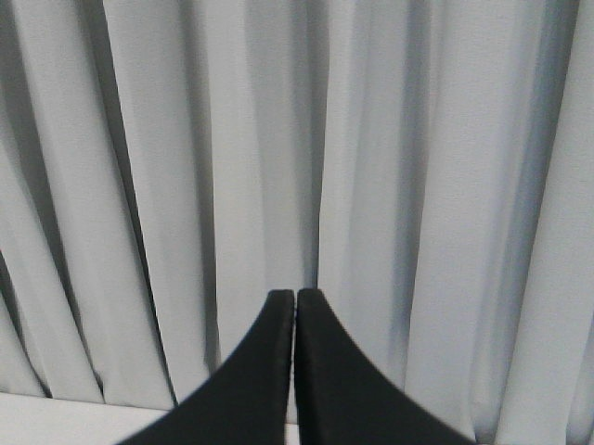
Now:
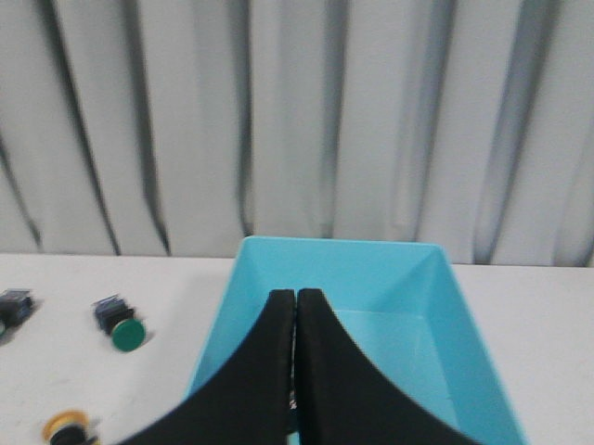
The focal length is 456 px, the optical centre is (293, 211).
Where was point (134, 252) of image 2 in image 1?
hidden
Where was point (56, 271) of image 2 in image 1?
[116, 429]
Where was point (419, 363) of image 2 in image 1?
out of view
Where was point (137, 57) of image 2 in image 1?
[204, 235]
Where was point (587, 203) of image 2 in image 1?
out of view
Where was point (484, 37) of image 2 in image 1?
[573, 230]
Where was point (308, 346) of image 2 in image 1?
on the gripper
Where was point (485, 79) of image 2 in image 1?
[577, 270]
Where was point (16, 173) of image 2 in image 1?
[85, 331]
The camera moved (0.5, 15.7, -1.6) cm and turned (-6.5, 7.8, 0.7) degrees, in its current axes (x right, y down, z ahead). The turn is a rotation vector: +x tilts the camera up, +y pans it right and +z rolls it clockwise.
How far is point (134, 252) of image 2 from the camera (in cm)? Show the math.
Match in image 1: hidden, so can't triangulate
Estimated depth ≈ 70.5 cm
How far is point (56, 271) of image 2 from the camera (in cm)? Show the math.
Match in image 1: (116, 429)
Lens distortion: small
Corrected for the turn = (116, 429) rotated by (6.5, -7.8, -0.7) degrees = (53, 382)
Parallax in y = 382 − 271 = 111 px
Pixels from centre = 382 − 211 = 171 px
Depth = (focal length × move down − pixels from centre × move ahead) ÷ parallax = (456 × 15.7 − 171 × (-1.6)) ÷ 111 = (7159.2 − (-273.6)) ÷ 111 = 7432.8 ÷ 111 = 67.0 cm
